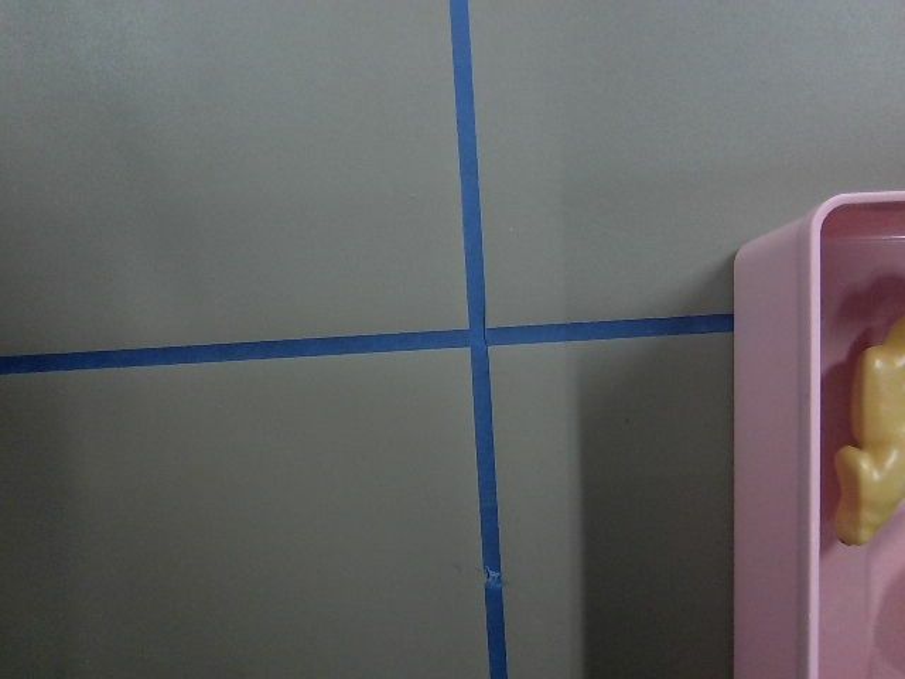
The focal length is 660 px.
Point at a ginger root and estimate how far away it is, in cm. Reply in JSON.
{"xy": [877, 474], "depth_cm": 33.9}
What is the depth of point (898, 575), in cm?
37.4
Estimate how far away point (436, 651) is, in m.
0.398
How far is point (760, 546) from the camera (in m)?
0.338
